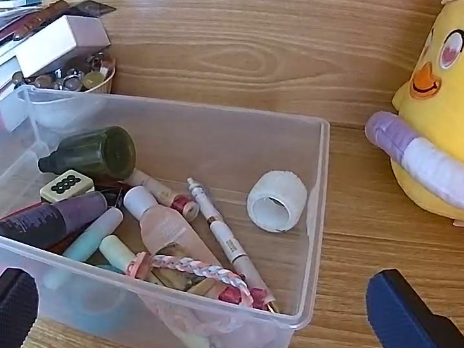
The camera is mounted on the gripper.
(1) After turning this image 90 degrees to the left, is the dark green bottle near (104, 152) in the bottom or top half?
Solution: Bottom
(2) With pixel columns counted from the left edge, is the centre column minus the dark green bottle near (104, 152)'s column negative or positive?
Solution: Positive
